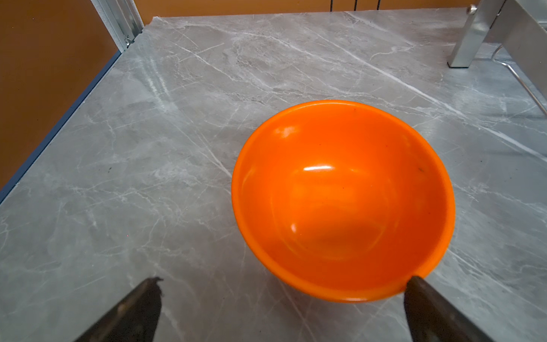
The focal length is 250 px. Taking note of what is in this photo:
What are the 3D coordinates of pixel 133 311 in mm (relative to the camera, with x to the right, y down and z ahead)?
(-41, 38, 81)

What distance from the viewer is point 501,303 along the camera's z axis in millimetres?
143

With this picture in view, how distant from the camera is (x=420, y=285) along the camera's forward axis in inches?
3.62

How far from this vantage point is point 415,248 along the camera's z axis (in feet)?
0.38

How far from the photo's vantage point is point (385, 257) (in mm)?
128

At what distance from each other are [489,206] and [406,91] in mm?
125

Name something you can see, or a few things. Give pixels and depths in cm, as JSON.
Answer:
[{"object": "orange bowl", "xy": [341, 199], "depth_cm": 16.2}]

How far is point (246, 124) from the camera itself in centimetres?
24.1

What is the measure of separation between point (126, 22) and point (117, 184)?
317mm

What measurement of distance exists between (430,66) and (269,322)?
283 millimetres

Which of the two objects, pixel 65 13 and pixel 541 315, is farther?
pixel 65 13

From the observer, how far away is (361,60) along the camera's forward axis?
28.4 centimetres

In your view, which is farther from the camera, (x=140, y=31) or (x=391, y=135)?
(x=140, y=31)

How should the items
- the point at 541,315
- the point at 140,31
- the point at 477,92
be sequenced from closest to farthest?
the point at 541,315 → the point at 477,92 → the point at 140,31

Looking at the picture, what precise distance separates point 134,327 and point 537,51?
0.920 ft

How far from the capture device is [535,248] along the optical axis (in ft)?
0.51

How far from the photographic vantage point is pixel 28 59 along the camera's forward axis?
0.29 metres

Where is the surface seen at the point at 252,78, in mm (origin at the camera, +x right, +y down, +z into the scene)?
(-24, -99, 282)
